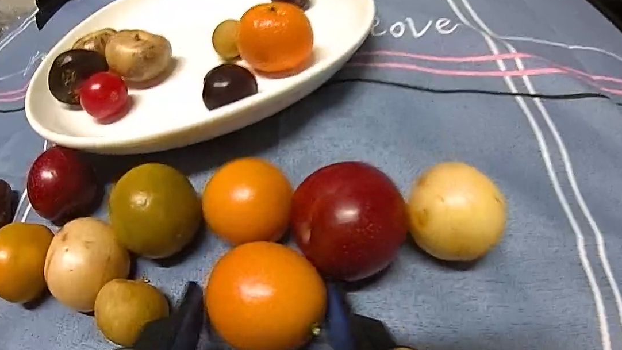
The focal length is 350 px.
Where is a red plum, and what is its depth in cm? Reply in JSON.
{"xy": [349, 218], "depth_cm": 10.5}
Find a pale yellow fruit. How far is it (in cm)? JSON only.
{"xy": [457, 210], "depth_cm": 10.5}
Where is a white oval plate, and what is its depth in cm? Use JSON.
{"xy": [177, 130], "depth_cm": 14.5}
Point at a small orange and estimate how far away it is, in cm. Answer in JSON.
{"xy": [264, 299], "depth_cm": 9.9}
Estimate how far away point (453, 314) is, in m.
0.112
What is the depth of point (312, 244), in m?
0.111
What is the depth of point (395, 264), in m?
0.129
